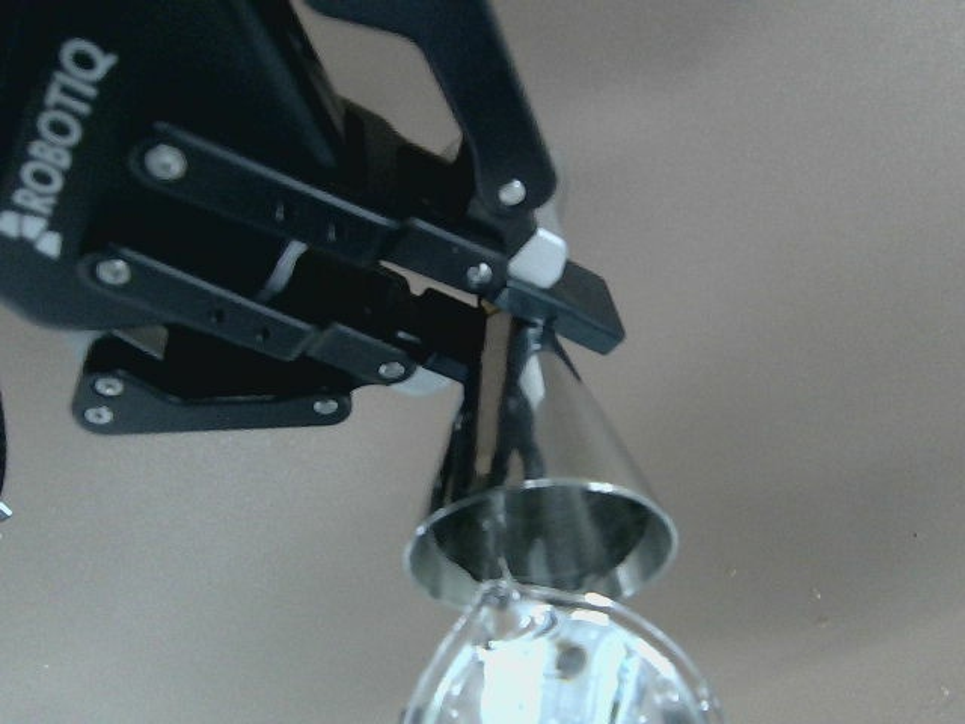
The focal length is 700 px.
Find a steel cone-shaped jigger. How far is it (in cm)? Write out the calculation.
Location: (540, 501)
Opposite edges: (448, 448), (673, 527)
Span in the image = √((673 - 448)² + (527 - 448)²) = 238 px
Actual span ≈ 3.9 cm
Distance from the camera = focal length · actual span / span in the image = 700 · 3.9 / 238 = 11.5 cm
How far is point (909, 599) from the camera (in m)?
0.422
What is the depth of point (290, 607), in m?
0.435
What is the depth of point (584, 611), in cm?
11.7
